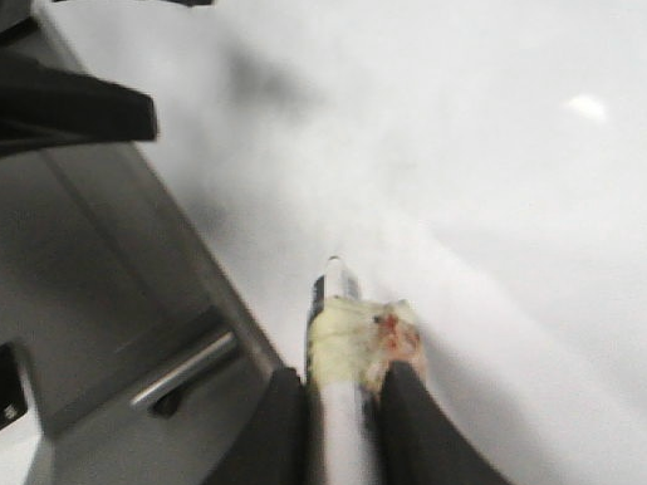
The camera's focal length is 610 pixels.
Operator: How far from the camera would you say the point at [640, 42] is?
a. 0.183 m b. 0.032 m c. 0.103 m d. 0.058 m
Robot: a
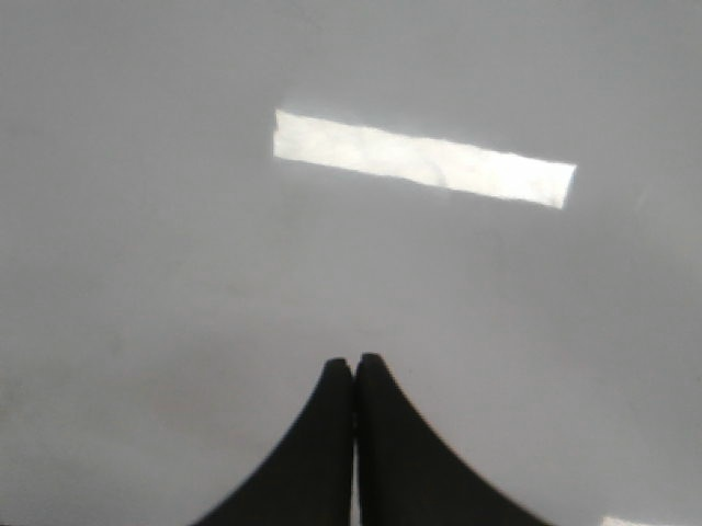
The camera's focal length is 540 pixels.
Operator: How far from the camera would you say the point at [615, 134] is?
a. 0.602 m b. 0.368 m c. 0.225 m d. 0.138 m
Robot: c
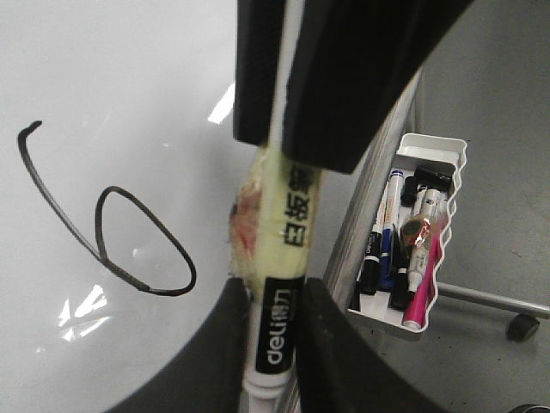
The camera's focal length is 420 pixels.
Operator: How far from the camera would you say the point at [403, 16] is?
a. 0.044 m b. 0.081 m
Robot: b
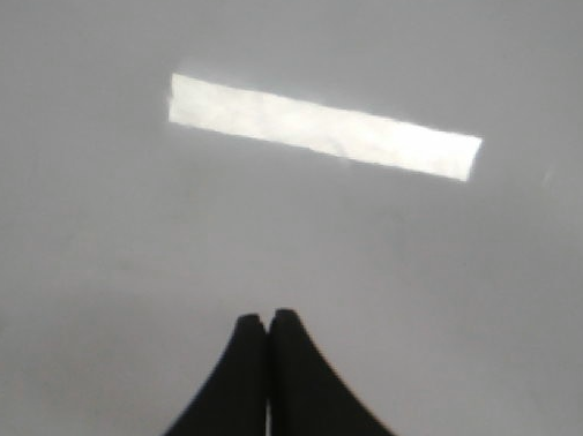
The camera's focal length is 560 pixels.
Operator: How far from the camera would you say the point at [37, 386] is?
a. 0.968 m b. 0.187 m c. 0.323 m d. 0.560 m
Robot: b
